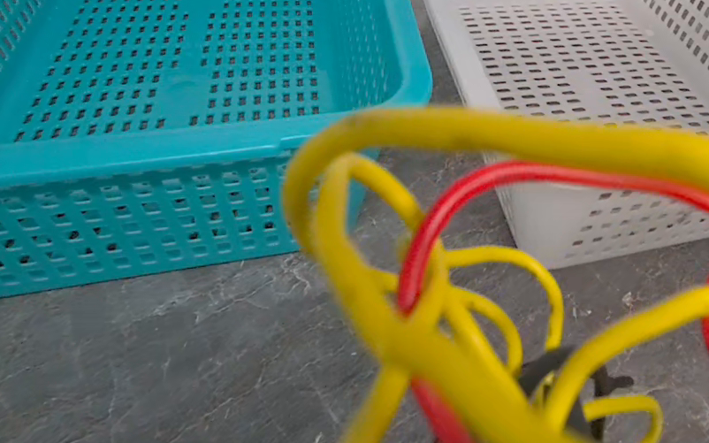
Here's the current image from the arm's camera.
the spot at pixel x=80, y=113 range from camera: 41.2 cm
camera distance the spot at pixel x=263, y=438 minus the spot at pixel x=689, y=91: -12.0 cm
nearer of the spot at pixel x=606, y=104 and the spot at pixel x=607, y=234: the spot at pixel x=607, y=234
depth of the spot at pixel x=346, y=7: 39.8 cm
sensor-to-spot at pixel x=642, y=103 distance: 39.1 cm
